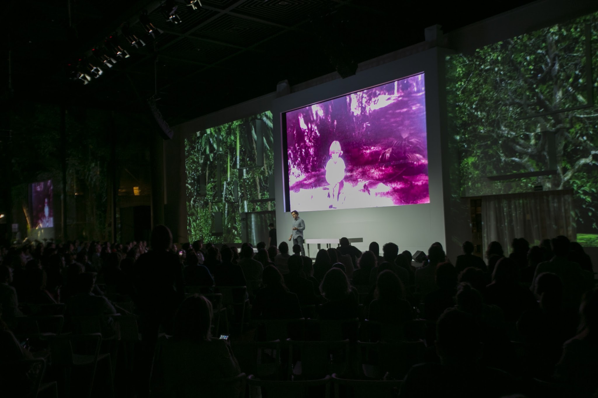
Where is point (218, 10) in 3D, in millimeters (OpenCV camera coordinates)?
(-1673, -3930, 9969)

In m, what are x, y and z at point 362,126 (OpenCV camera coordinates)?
(1.51, -1.73, 11.29)

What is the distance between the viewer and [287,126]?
13320 millimetres

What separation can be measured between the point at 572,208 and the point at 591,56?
8.53 feet

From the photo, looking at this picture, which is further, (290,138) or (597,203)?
(290,138)

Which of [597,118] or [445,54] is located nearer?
[597,118]

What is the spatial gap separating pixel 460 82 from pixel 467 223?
2925 mm

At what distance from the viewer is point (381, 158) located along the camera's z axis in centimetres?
1084

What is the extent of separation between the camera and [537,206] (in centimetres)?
881

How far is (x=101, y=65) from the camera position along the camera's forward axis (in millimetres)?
9922

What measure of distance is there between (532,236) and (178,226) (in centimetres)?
1295

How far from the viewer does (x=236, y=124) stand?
15.8 metres

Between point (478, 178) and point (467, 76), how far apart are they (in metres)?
2.09

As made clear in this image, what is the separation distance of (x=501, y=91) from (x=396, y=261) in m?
5.44

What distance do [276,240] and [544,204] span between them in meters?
7.23

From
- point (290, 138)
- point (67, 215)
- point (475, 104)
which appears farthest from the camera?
point (67, 215)

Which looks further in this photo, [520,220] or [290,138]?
[290,138]

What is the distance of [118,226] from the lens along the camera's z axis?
1720cm

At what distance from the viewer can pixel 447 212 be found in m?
9.76

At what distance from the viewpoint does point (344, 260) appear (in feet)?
22.1

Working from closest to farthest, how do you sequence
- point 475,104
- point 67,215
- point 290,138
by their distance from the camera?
point 475,104, point 290,138, point 67,215

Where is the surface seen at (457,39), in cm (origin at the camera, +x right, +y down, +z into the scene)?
(331, -333, 997)

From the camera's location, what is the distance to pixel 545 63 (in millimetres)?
8672
